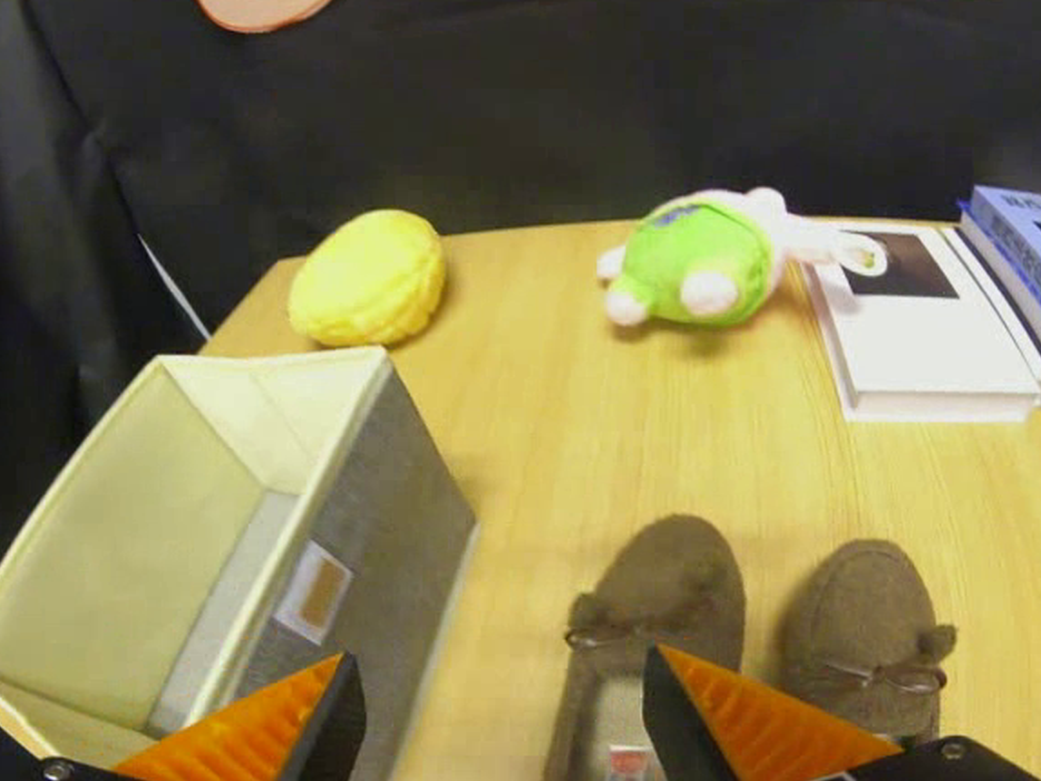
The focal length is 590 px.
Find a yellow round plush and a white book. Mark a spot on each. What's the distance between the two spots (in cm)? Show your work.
Yellow round plush: at (367, 278), depth ≈ 52.5 cm
White book: at (925, 321), depth ≈ 38.8 cm
Offset across the image ≈ 47.2 cm
Depth offset = 52.5 - 38.8 = 13.7 cm
Distance = sqrt(offset across the image^2 + depth offset^2) = sqrt(47.2^2 + 13.7^2) = 49.1 cm
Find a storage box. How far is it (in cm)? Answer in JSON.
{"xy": [227, 557], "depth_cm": 40.8}
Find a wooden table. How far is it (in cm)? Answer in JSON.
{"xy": [554, 468], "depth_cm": 43.4}
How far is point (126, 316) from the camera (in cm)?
87.4
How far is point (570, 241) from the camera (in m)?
0.657
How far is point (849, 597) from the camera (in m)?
0.238
